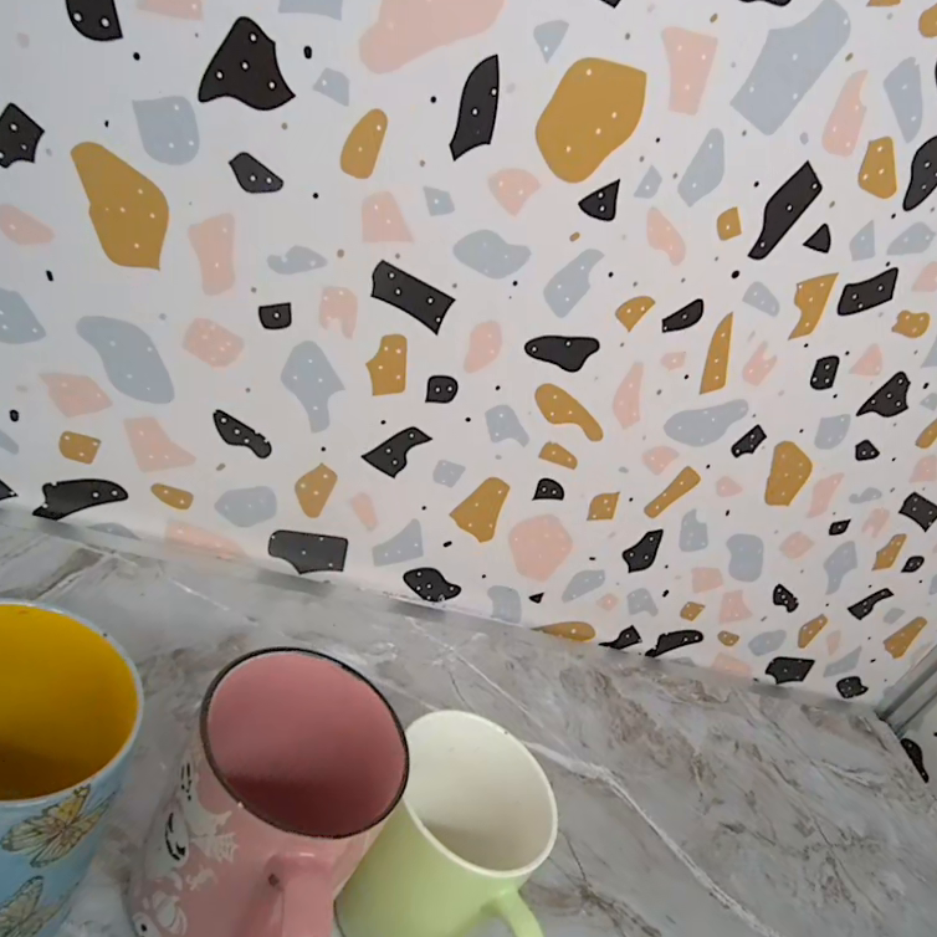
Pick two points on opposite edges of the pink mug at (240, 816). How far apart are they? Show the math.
Actual size ~ 7.4 cm
Edge pixels: (175, 789), (355, 866)
Size in pixels = sqrt((355 - 175)**2 + (866 - 789)**2) = 196 px
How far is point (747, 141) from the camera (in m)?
0.501
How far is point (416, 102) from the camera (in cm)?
44.2
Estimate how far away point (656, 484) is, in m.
0.653
